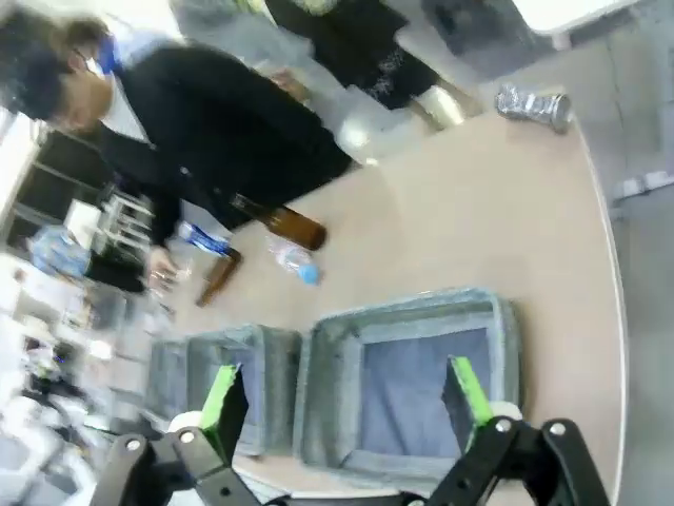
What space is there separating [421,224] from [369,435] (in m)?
0.326

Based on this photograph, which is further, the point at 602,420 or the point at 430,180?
the point at 430,180

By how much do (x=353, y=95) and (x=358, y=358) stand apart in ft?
7.631

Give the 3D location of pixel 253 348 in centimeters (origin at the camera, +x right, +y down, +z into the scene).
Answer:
(-16.9, 17.5, 73.8)

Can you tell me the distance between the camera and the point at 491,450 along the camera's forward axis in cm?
8.6

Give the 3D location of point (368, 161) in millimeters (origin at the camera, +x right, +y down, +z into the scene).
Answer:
(174, -564, 2113)

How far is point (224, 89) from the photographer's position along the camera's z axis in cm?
78.9

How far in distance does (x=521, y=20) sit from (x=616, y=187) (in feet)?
3.825

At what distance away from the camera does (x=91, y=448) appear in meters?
1.837

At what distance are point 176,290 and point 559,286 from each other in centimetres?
116.7

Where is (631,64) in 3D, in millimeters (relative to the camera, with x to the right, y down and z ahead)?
(1245, -831, 1103)

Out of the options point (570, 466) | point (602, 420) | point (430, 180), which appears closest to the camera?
point (570, 466)

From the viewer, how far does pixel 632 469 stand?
767 mm

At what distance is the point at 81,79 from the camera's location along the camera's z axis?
638mm

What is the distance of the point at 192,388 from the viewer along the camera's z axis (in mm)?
748

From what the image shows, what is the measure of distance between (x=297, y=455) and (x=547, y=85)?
5.664ft

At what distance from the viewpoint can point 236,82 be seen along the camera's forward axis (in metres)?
0.796

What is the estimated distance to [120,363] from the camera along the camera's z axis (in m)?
2.723

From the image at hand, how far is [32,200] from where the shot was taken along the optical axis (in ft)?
14.955

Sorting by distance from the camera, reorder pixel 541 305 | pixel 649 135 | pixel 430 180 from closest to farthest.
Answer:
pixel 541 305 → pixel 430 180 → pixel 649 135

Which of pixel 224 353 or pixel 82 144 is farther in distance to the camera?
pixel 82 144

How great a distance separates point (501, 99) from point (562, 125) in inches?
3.94

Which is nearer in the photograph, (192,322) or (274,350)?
(274,350)
